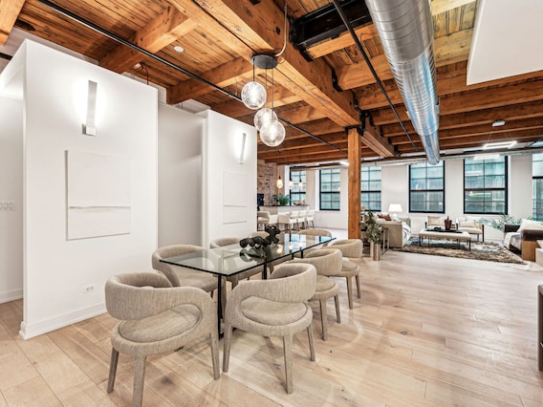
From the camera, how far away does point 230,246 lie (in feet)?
10.4

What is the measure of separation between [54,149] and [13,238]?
5.00ft

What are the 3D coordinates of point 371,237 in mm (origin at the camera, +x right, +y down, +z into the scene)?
(2141, 723, 5522)

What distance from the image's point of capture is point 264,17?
88.9 inches

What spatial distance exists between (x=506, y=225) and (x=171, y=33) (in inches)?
367

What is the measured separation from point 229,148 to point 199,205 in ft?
4.01

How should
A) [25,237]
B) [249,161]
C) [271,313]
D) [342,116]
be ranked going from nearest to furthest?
[271,313]
[25,237]
[342,116]
[249,161]

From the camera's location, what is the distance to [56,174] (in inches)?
105

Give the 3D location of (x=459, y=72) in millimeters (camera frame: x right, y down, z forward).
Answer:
(2554, -1785, 3481)

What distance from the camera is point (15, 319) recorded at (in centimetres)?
276

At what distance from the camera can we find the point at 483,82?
3345 mm

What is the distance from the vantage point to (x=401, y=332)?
8.23ft

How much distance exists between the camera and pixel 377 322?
2.72m

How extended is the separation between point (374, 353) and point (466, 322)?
1.33m

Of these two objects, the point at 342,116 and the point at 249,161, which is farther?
the point at 249,161

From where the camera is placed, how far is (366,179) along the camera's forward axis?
11.4 meters

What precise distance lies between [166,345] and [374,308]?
95.6 inches

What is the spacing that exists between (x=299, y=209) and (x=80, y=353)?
8.97 meters

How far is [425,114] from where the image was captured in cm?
348

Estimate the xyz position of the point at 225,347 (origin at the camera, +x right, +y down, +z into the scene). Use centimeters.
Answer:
(-34, 105, 192)

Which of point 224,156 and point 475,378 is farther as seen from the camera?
point 224,156

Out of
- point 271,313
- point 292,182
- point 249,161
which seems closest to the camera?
point 271,313
